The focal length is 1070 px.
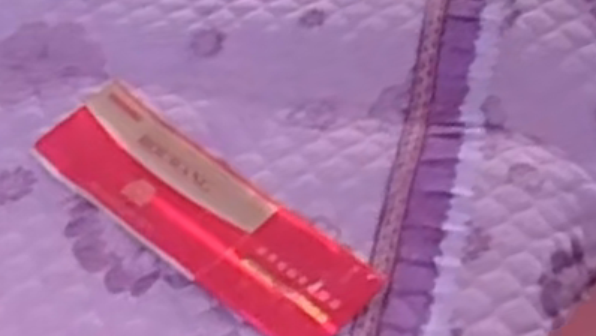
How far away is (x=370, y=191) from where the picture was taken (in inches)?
30.58

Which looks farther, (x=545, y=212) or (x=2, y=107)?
(x=2, y=107)

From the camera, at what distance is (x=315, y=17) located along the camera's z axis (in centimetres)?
90.0

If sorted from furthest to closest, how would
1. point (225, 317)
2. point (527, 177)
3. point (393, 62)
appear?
point (393, 62), point (527, 177), point (225, 317)

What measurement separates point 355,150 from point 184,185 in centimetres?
13.0

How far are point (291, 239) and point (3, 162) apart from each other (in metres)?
0.235

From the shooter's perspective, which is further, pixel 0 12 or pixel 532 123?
pixel 0 12

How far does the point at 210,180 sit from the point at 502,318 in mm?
237

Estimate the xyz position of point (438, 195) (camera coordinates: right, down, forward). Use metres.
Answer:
(0.100, 0.020, 0.766)

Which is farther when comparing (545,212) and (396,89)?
(396,89)

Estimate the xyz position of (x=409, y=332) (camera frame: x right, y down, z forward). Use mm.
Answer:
(72, 106, 692)

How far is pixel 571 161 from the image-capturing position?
83.0 centimetres

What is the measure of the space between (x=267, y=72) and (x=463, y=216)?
0.706 ft

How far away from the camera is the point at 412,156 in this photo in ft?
2.600

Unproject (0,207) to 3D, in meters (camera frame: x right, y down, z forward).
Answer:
(-0.219, 0.029, 0.796)

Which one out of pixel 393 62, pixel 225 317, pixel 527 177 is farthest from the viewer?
pixel 393 62

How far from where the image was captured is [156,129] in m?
0.826

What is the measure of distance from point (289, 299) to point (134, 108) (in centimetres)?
21.4

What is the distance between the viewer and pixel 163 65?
35.23 inches

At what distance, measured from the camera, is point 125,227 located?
77.2cm

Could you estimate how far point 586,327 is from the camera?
40.4 cm

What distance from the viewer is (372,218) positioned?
2.496 feet

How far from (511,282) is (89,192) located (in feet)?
1.021
